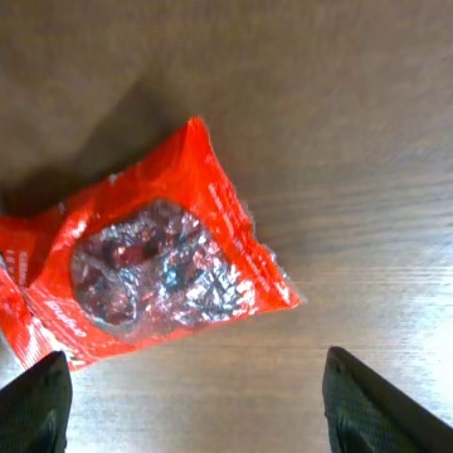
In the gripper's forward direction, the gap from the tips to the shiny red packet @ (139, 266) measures 96 mm.
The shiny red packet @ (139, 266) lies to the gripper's left.
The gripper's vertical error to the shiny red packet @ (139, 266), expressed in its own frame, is 30 mm down.
